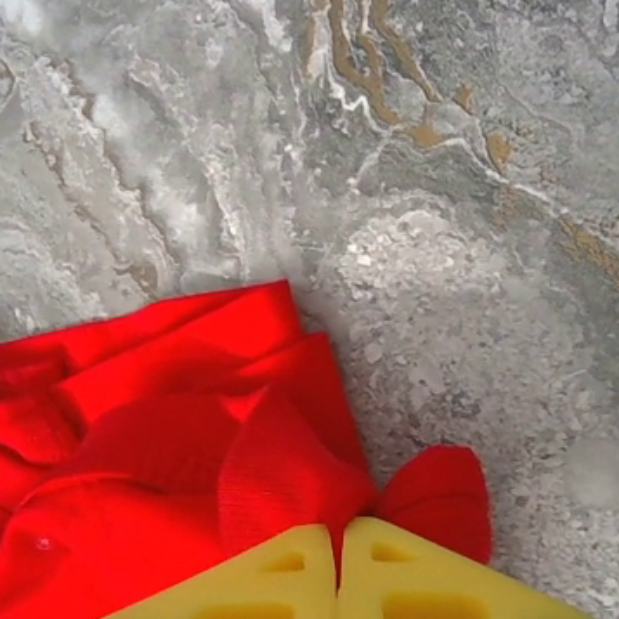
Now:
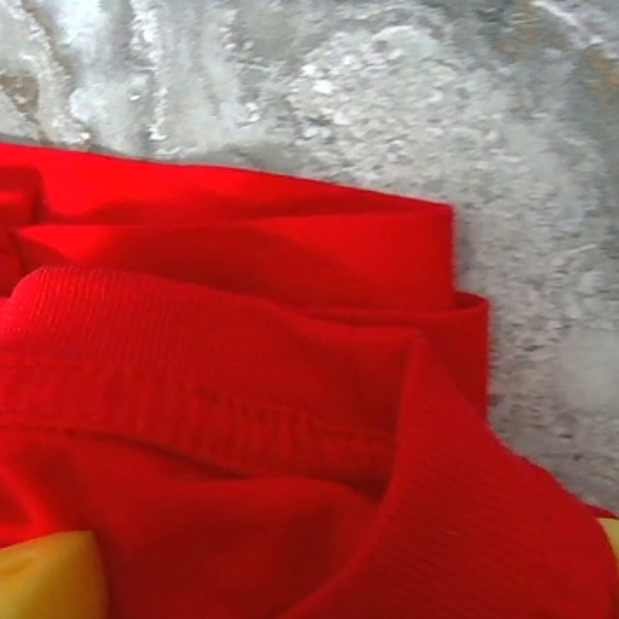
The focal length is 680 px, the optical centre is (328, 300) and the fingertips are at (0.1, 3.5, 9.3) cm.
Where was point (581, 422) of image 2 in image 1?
[594, 516]
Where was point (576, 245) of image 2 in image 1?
[570, 371]
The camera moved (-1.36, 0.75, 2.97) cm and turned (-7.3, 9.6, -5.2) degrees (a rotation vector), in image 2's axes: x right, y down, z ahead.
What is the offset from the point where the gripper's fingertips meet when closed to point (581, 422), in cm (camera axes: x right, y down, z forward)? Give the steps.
Same point in image 1: (594, 516)
Lens distortion: small
Without the rotation = (594, 516) rotated by (7.3, -9.6, 5.2) degrees = (448, 432)
Parallax in x = 448 - 581 = -133 px
Pixels from centre = 448 - 328 = 120 px
Depth = (focal length × move right - pixels from centre × move ahead) / parallax = (680 × (-1.36) - 120 × 2.97) / (-133) = (-924.8 - 356.4) / (-133) = -1281.2 / (-133) = 9.6 cm
Right of the camera = (x - centre x) × depth / focal length = (581 - 328) × 9.6 / 680 = 3.6 cm
Down from the camera = (y - centre y) × depth / focal length = (422 - 300) × 9.6 / 680 = 1.7 cm
Offset = (right, down, depth) - fingertips = (3.6, 1.7, 9.6) - (0.1, 3.5, 9.3) = (3.5, -1.8, 0.3) cm
Between the fingers? maybe
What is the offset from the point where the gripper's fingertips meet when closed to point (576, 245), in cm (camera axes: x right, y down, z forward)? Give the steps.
Same point in image 1: (570, 371)
Lens distortion: small
Without the rotation = (570, 371) rotated by (7.3, -9.6, 5.2) degrees = (444, 298)
Parallax in x = 444 - 576 = -132 px
Pixels from centre = 444 - 328 = 116 px
Depth = (focal length × move right - pixels from centre × move ahead) / parallax = (680 × (-1.36) - 116 × 2.97) / (-132) = (-924.8 - 344.52) / (-132) = -1269.32 / (-132) = 9.6 cm
Right of the camera = (x - centre x) × depth / focal length = (576 - 328) × 9.6 / 680 = 3.5 cm
Down from the camera = (y - centre y) × depth / focal length = (245 - 300) × 9.6 / 680 = -0.8 cm
Offset = (right, down, depth) - fingertips = (3.5, -0.8, 9.6) - (0.1, 3.5, 9.3) = (3.4, -4.3, 0.3) cm
Between the fingers? no
